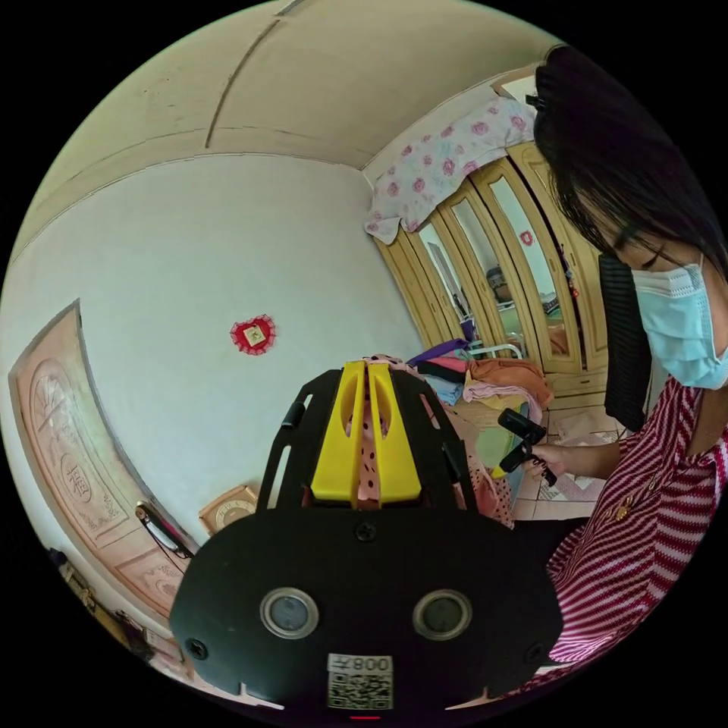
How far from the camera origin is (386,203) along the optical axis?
7.571 ft

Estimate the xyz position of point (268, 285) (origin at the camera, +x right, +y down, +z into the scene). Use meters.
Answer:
(-0.920, -0.782, 1.718)

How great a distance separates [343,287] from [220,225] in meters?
1.457

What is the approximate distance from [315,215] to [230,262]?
1.228 metres

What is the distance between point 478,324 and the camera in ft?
6.913

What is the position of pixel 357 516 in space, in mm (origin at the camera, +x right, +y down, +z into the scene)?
(-3, 40, 51)

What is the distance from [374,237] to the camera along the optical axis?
2614mm

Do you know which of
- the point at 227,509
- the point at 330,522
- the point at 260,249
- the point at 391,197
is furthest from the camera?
the point at 391,197

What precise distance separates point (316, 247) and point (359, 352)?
126.2cm

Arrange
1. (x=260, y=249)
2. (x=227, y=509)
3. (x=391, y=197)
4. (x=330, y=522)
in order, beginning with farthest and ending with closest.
(x=391, y=197)
(x=260, y=249)
(x=227, y=509)
(x=330, y=522)

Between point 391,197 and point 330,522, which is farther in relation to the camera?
point 391,197

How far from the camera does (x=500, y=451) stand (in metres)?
1.219

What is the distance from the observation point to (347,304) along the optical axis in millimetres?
2213

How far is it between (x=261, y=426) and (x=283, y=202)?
2.389m

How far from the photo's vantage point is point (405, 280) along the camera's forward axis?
8.400 feet

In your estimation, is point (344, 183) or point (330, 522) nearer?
point (330, 522)

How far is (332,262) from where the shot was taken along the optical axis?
2.174 m

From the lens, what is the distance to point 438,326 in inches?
98.27

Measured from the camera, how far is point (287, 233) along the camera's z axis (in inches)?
73.62

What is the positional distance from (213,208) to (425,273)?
2461 mm

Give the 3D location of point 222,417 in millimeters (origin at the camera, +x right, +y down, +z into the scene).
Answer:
(-1115, 348, 1371)

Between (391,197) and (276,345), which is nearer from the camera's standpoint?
(276,345)

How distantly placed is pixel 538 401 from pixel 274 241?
2.968 metres
